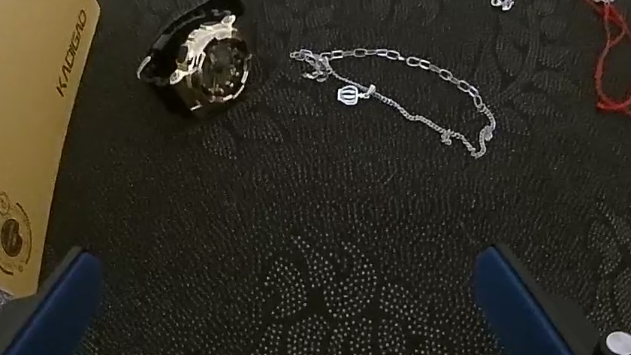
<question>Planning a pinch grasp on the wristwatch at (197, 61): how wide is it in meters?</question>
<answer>From the image, the width of the wristwatch at (197, 61) is estimated at 0.061m.</answer>
